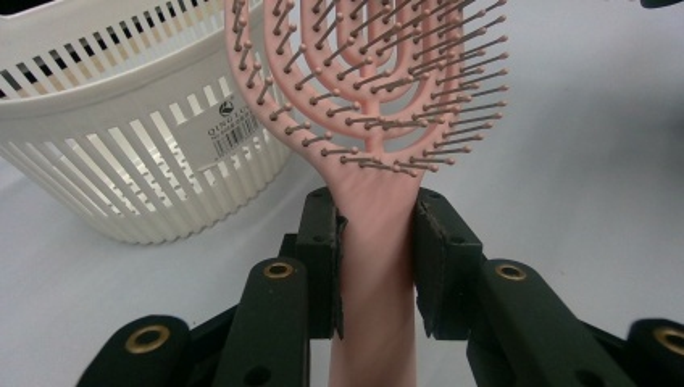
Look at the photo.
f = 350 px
[request] hey which is further back, the spot at pixel (x=571, y=52) or the spot at pixel (x=588, y=279)
Use a full sentence.
[reply] Out of the spot at pixel (x=571, y=52) and the spot at pixel (x=588, y=279), the one further from the camera is the spot at pixel (x=571, y=52).
[request] Please report the distance between the lens and the spot at pixel (x=28, y=87). Use a full sentence.
[reply] Measured from the camera, the spot at pixel (x=28, y=87) is 18.4 cm away.
[request] How far is the spot at pixel (x=91, y=352) located from the spot at pixel (x=426, y=208)? Use a full sentence.
[reply] A straight line from the spot at pixel (x=91, y=352) to the spot at pixel (x=426, y=208) would be 17.5 cm long.
[request] Please report the distance between the lens and the spot at pixel (x=426, y=208). Use a full sentence.
[reply] Measured from the camera, the spot at pixel (x=426, y=208) is 9.1 cm away.
[request] i need the depth for the spot at pixel (x=431, y=328)
Use a full sentence.
[reply] Looking through the camera, the spot at pixel (x=431, y=328) is about 7.9 cm away.
[request] i need the depth for the spot at pixel (x=91, y=352)
Use a full sentence.
[reply] Judging by eye, the spot at pixel (x=91, y=352) is 16.5 cm from the camera.
